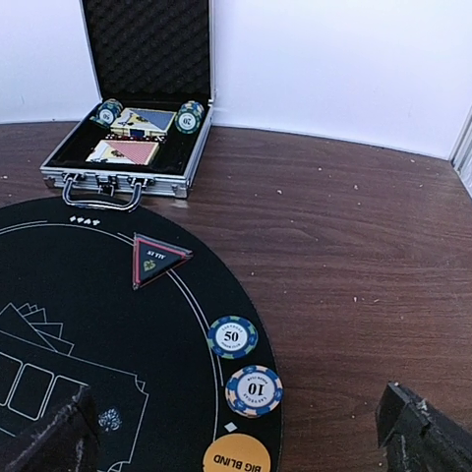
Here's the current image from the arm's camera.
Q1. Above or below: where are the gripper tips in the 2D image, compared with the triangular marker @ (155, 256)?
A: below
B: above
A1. A

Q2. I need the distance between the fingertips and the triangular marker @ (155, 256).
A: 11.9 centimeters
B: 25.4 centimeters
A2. B

